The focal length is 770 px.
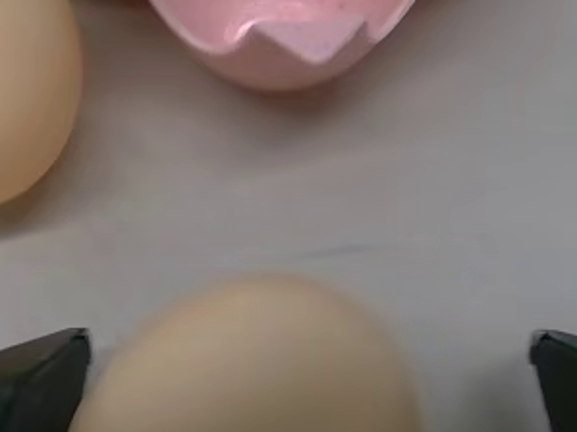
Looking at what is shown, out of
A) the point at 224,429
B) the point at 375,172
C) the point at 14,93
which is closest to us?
the point at 224,429

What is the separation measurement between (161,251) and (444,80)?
62 millimetres

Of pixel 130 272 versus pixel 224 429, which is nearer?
pixel 224 429

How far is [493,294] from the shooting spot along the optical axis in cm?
11.3

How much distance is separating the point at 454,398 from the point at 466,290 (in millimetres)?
19

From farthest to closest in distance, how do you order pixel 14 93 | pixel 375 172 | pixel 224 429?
1. pixel 375 172
2. pixel 14 93
3. pixel 224 429

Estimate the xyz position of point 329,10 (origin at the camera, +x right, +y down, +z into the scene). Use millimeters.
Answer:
(7, -35, 136)

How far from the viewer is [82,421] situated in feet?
0.26

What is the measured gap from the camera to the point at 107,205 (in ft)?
0.38

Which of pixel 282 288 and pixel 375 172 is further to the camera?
pixel 375 172

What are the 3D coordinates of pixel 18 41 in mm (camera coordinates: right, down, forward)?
(-37, -24, 106)

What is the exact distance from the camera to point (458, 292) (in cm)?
11.2

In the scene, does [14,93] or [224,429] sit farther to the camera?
[14,93]

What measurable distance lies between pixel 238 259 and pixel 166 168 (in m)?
0.02

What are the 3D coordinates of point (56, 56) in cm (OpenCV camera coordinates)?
(-3.4, -2.3, 11.1)

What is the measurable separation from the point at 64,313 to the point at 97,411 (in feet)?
0.10

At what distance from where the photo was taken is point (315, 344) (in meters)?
0.08

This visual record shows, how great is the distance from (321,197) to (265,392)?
0.05m

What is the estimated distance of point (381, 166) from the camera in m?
0.13

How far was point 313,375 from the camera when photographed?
0.253ft

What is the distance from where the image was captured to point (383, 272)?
0.372 ft

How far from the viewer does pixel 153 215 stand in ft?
0.38

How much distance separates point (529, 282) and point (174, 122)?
6.2 centimetres
